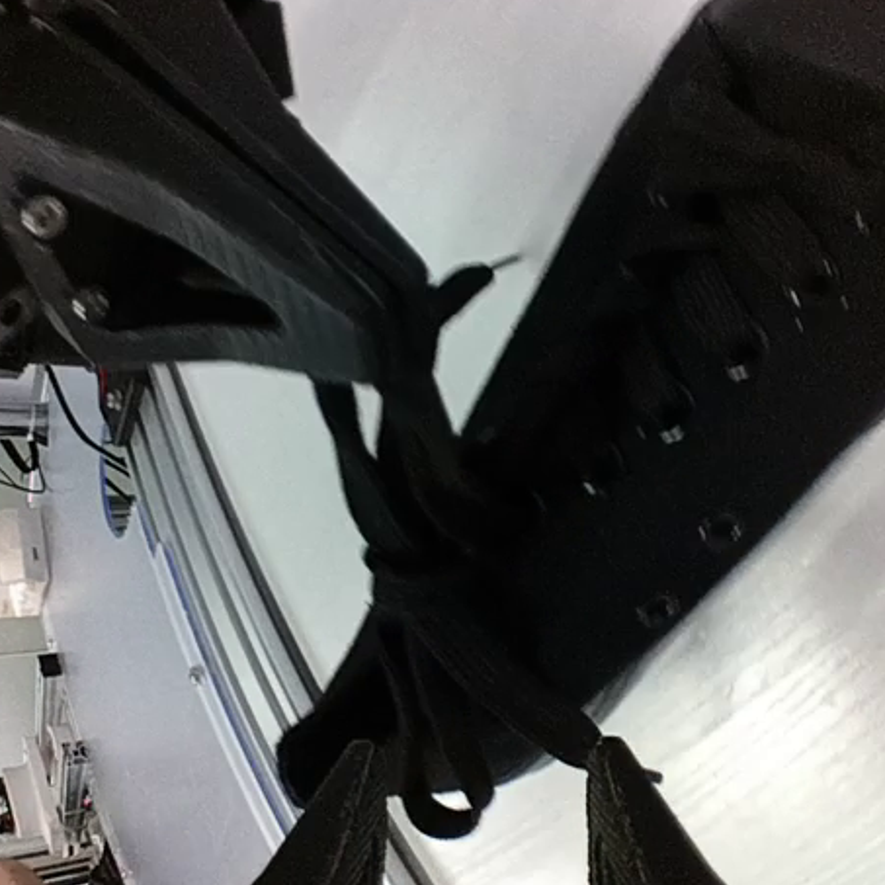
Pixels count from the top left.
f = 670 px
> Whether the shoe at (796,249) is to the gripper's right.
yes
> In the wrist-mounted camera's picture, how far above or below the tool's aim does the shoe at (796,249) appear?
up: 70 mm
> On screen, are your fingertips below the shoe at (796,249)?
yes
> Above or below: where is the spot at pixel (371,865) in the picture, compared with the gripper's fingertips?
below
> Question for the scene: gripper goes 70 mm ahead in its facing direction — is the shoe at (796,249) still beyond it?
no
